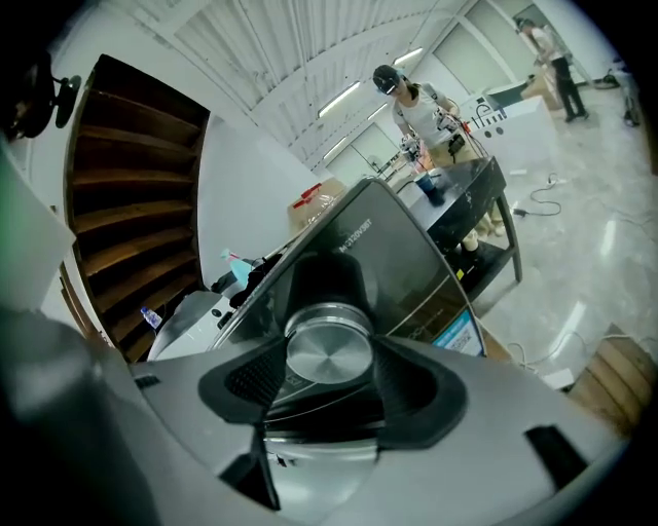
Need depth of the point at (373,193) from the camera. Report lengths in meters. About 0.088 m.
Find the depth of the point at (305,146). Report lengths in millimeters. About 3952 mm.
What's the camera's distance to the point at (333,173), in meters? About 5.800 m.
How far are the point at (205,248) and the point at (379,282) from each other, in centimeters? About 200.4 cm.
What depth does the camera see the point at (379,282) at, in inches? About 4.0 in.
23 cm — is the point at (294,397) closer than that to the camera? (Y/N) Y.
